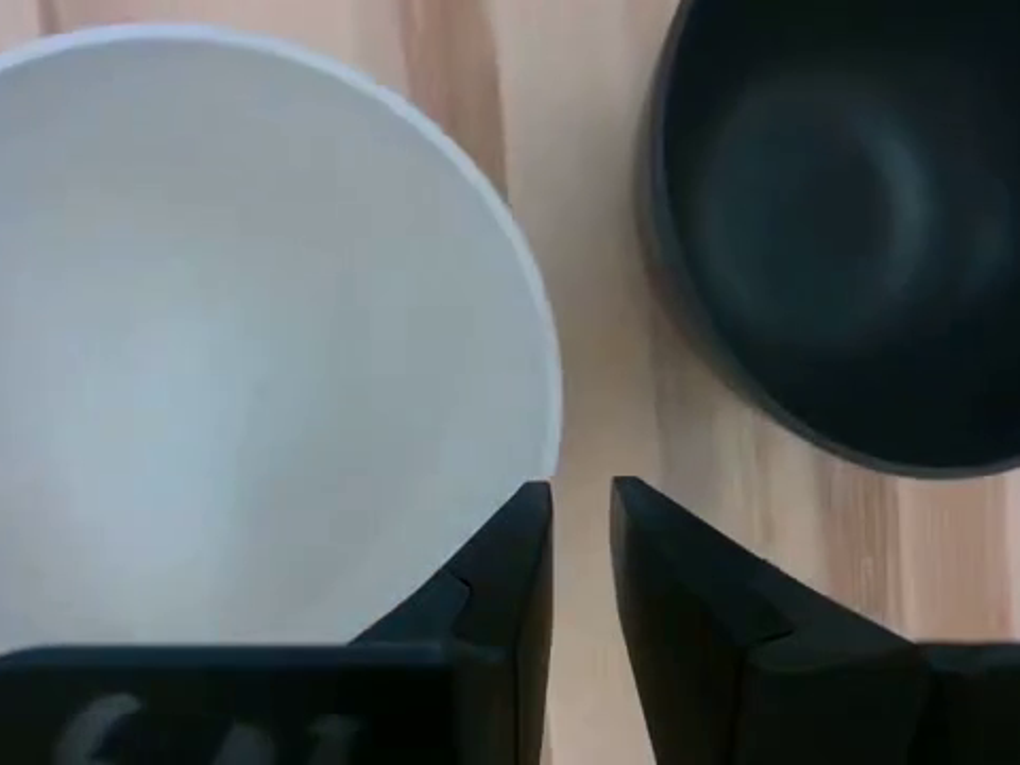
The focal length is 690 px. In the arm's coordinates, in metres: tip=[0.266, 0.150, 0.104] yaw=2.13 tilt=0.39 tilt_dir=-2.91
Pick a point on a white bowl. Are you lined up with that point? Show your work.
White bowl: pixel (194, 360)
Spot straight below the gripper: (502, 456)
Offset right in the image ≈ -0.090 m
Offset up in the image ≈ 0.029 m
Image right, in the arm's axes = (cos(yaw), sin(yaw)) = (cos(2.13), sin(2.13)) = (-0.531, 0.848)
Image up, in the arm's axes = (-sin(yaw), cos(yaw)) = (-0.848, -0.531)
Move = offset right × image right + offset up × image up = -0.090 × (-0.531, 0.848) + 0.029 × (-0.848, -0.531) = (0.023, -0.092) m
Target = tip + move = (0.266, 0.150) + (0.023, -0.092) = (0.289, 0.058) m
Distance to move = √(0.023² + (-0.092)²) = 0.095 m
Lined up (within 0.02 m)? 0.095 ≥ 0.02, so no
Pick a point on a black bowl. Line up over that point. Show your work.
Black bowl: pixel (916, 158)
Spot straight below the gripper: (502, 456)
Offset right in the image ≈ 0.132 m
Offset up in the image ≈ 0.096 m
Image right, in the arm's axes = (cos(yaw), sin(yaw)) = (cos(2.13), sin(2.13)) = (-0.531, 0.848)
Image up, in the arm's axes = (-sin(yaw), cos(yaw)) = (-0.848, -0.531)
Move = offset right × image right + offset up × image up = 0.132 × (-0.531, 0.848) + 0.096 × (-0.848, -0.531) = (-0.151, 0.061) m
Target = tip + move = (0.266, 0.150) + (-0.151, 0.061) = (0.115, 0.211) m
Distance to move = √((-0.151)² + 0.061²) = 0.163 m
Lined up to begin with (within 0.02 m)? 0.163 ≥ 0.02, so no
